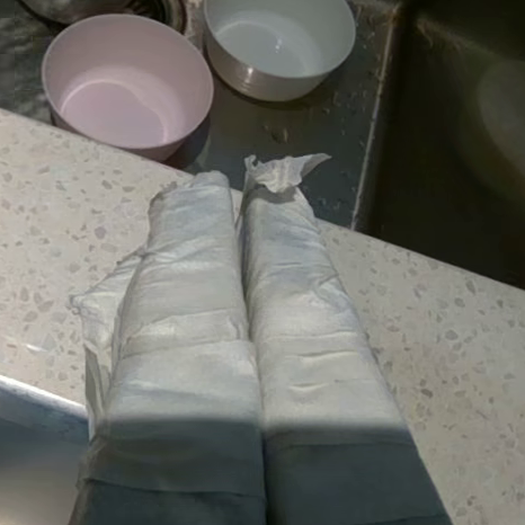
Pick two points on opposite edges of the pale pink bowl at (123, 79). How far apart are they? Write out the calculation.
Actual size ≈ 12.7 cm
Endpoints: (45, 54), (209, 108)
Size in the image = √((209 - 45)² + (108 - 54)²) = 173 px
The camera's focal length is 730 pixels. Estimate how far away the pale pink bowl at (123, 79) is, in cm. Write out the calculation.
Distance = focal length · actual size / size in the image = 730 · 12.7 / 173 = 53.6 cm
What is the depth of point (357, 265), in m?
0.264
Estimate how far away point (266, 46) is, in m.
0.599
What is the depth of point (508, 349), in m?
0.257
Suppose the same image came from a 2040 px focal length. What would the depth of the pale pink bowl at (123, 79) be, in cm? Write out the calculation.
Distance = focal length · actual size / size in the image = 2040 · 12.7 / 173 = 149.8 cm
